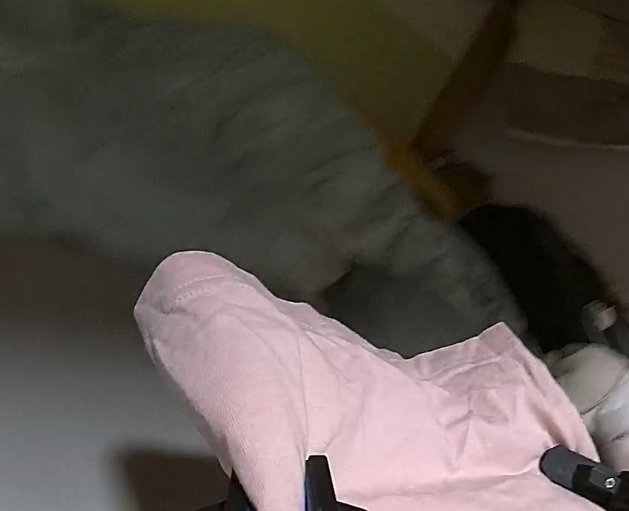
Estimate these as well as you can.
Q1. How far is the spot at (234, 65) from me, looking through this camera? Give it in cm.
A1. Depth: 71.9 cm.

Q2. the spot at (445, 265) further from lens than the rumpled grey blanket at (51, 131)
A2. yes

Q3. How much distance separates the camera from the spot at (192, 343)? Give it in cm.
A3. Around 12.7 cm.

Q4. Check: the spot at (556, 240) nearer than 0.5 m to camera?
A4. no

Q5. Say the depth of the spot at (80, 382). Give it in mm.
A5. It's about 264 mm away.

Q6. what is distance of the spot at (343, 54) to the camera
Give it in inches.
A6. 42.1 in, roughly.

